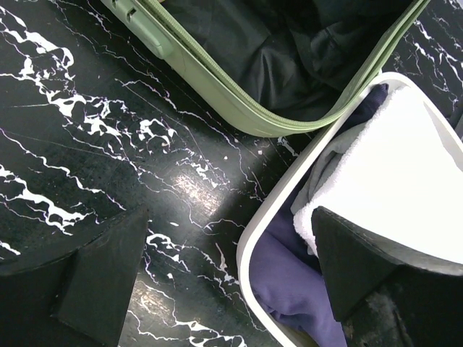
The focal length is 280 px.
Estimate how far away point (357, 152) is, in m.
0.300
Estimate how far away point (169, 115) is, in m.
0.336
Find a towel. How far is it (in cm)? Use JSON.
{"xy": [394, 184], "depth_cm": 30.2}
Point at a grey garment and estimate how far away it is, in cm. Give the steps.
Location: (327, 163)
Opposite edges: (292, 213), (351, 127)
Apparent size = √((351 − 292)² + (213 − 127)²) = 104 px
True size ≈ 11.9 cm
Depth = focal length × true size ÷ apparent size = 280 × 11.9 ÷ 104 = 32.0 cm
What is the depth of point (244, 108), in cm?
25.0
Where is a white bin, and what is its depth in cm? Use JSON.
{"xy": [247, 242], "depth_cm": 27.6}
